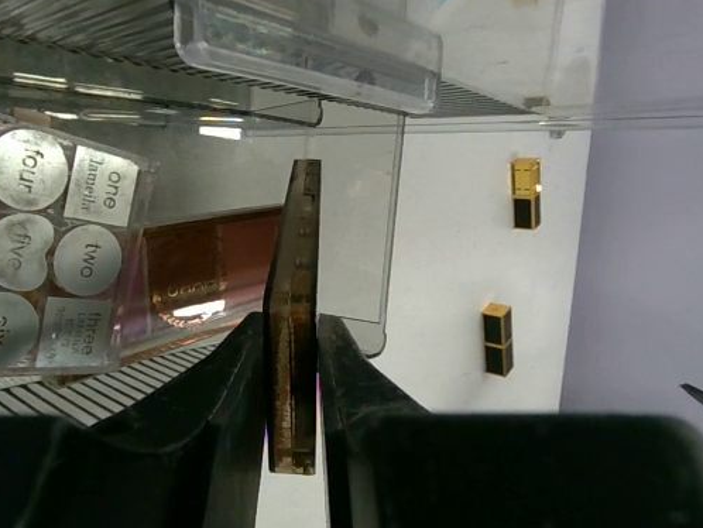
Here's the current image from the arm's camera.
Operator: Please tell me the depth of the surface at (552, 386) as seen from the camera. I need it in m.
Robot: 0.811
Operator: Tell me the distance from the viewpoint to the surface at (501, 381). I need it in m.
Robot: 0.651
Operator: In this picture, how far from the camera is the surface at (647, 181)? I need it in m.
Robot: 0.836
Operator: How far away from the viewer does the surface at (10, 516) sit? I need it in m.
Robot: 0.030
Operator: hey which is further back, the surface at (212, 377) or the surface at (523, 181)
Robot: surface at (523, 181)
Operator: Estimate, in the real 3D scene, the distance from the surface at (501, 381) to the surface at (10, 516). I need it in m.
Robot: 0.662
